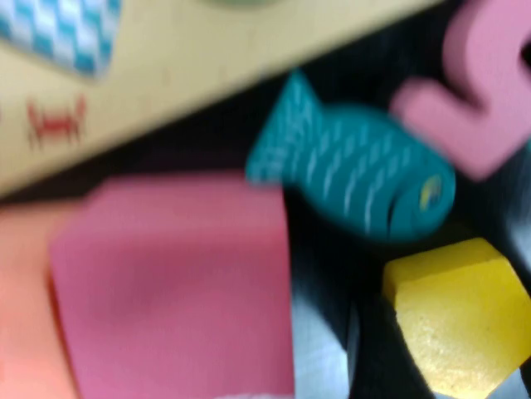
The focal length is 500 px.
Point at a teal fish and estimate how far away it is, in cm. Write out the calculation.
Position in the image: (358, 179)
Endpoints: (266, 121), (448, 212)
Size in the image = √((448 - 266)² + (212 - 121)²) = 203 px
Physical size ≈ 4.1 cm
Depth = focal length · physical size / size in the image = 500 · 4.1 / 203 = 10.1 cm
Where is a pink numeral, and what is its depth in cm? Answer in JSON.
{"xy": [482, 100], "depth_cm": 10.1}
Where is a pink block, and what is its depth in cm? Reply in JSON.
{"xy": [174, 282], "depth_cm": 8.1}
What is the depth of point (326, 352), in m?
0.123
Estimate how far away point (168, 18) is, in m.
0.101
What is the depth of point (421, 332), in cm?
11.0
